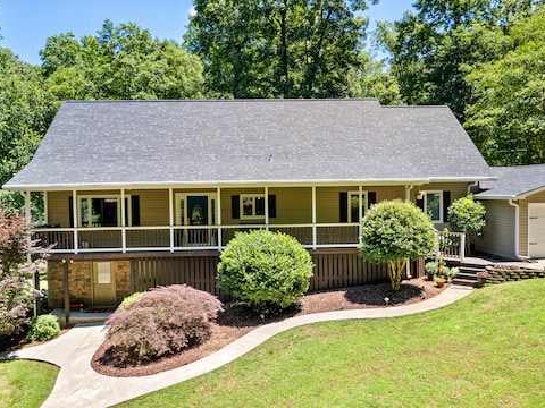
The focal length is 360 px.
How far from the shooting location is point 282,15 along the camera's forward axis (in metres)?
29.6

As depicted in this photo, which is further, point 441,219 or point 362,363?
point 441,219

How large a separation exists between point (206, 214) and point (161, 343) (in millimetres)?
6960

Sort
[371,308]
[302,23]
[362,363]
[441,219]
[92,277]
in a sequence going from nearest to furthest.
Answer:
[362,363] → [371,308] → [92,277] → [441,219] → [302,23]

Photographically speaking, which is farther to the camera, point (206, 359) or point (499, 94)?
point (499, 94)

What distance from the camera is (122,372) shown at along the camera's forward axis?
8662mm

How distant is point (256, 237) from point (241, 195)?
4165mm

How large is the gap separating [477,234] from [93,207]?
15.6 m

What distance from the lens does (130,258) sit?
1286cm

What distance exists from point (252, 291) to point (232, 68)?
2422 centimetres

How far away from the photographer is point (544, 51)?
68.2 ft

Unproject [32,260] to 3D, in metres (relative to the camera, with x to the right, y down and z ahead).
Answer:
(-8.41, 1.96, 12.28)

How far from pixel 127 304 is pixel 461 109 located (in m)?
28.5

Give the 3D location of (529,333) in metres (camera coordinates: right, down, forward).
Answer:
(5.86, 2.97, 8.55)

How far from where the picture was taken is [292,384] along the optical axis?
748 cm

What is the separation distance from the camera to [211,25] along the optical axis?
1209 inches

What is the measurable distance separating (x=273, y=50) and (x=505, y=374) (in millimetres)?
27898

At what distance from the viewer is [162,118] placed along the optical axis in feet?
55.9

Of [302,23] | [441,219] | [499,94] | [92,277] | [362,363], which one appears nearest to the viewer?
[362,363]

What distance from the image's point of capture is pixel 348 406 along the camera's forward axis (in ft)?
21.9

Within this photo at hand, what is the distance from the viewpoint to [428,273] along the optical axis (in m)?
13.4

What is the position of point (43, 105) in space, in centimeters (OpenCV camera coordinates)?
(-1754, -752, 2691)

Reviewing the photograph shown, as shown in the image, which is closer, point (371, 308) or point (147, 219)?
point (371, 308)
